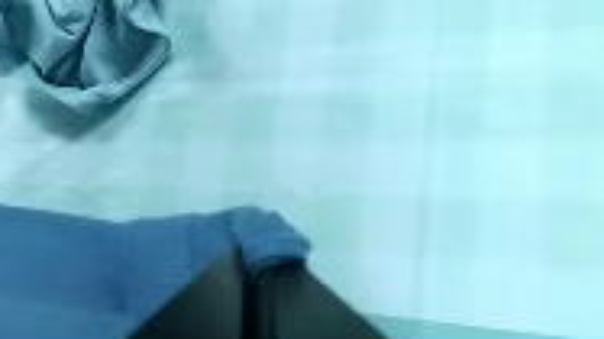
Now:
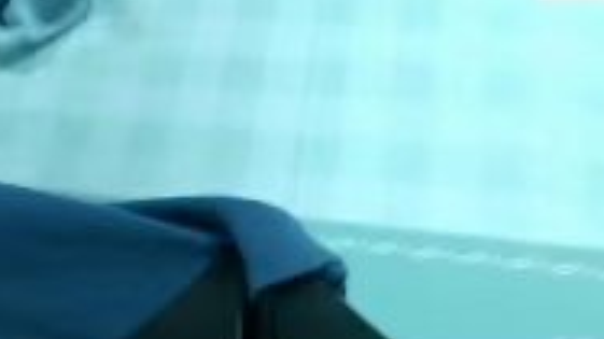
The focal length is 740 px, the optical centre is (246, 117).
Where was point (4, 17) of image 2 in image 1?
[81, 75]
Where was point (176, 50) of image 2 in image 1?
[264, 89]
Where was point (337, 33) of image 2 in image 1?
[463, 44]
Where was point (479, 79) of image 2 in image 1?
out of view
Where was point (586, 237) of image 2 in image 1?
out of view
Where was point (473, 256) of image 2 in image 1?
out of view
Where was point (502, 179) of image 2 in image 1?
out of view
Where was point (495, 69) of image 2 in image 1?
out of view
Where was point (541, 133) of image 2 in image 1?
out of view
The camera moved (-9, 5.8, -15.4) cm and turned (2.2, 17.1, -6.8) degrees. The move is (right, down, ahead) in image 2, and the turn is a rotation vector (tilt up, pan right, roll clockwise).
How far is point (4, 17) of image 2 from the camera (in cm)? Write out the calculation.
In image 1: (81, 75)
Lens distortion: small
Corrected for the turn = (81, 75) rotated by (-2.2, -17.1, 6.8) degrees = (-169, 64)
Disparity in x = -169 - 4 = -173 px
Pixels from centre = -169 - 246 = -415 px
Depth = (focal length · move right - pixels from centre · move ahead) / disparity = (740 · (-9) - (-415) · (-15.4)) / (-173) = (-6660 - 6391) / (-173) = -13051 / (-173) = 75.4 cm
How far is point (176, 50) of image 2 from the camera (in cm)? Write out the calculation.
In image 1: (264, 89)
Lens distortion: small
Corrected for the turn = (264, 89) rotated by (-2.2, -17.1, 6.8) degrees = (40, 106)
Disparity in x = 40 - 176 = -136 px
Pixels from centre = 40 - 246 = -206 px
Depth = (focal length · move right - pixels from centre · move ahead) / disparity = (740 · (-9) - (-206) · (-15.4)) / (-136) = (-6660 - 3172.4) / (-136) = -9832.4 / (-136) = 72.3 cm
